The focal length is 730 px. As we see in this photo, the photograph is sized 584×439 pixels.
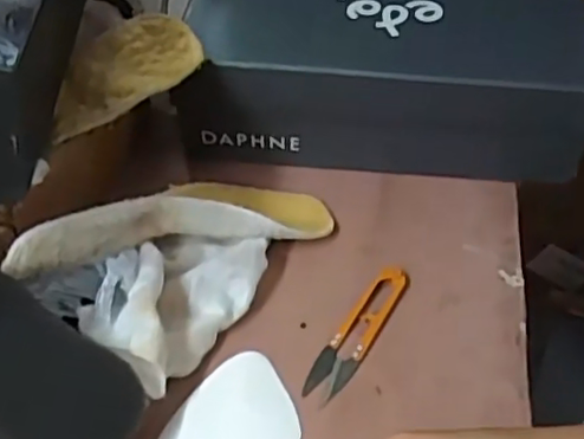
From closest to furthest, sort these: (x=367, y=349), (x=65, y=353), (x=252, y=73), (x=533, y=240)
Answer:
1. (x=65, y=353)
2. (x=367, y=349)
3. (x=252, y=73)
4. (x=533, y=240)

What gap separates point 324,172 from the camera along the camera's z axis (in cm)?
55.0

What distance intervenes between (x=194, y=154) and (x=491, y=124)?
0.22 metres

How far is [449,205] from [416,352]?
0.430 ft

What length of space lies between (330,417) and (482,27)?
11.29 inches

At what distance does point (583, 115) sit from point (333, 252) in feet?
0.64

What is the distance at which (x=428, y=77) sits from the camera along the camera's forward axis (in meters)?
0.48

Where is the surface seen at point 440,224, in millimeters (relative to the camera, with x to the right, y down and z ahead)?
(108, 3, 522)

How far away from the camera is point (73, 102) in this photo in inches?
17.50

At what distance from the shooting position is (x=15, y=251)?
0.41 meters

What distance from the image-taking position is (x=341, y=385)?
1.428 feet

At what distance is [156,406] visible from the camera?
1.374 ft

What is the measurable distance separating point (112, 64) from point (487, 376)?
296 mm

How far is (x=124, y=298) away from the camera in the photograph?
0.45 meters

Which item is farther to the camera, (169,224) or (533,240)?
(533,240)

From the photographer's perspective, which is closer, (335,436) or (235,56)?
(335,436)

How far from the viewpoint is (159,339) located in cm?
41.2

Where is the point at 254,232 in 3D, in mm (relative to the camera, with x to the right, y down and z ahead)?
(-24, 8, 485)

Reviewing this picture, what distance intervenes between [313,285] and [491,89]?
176 millimetres

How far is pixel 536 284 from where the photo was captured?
4.034 feet

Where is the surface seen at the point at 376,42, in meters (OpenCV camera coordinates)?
(0.059, -0.124, 0.502)

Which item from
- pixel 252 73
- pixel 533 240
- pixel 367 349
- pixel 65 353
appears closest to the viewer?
pixel 65 353

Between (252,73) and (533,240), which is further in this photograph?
(533,240)
